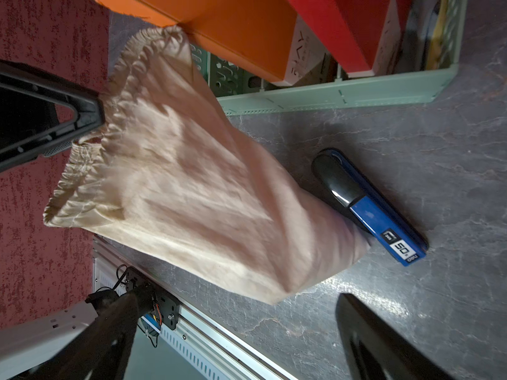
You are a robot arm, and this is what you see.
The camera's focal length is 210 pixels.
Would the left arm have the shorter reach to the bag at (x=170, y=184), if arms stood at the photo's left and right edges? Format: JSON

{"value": "yes"}

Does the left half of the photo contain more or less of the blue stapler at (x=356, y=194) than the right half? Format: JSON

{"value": "less"}

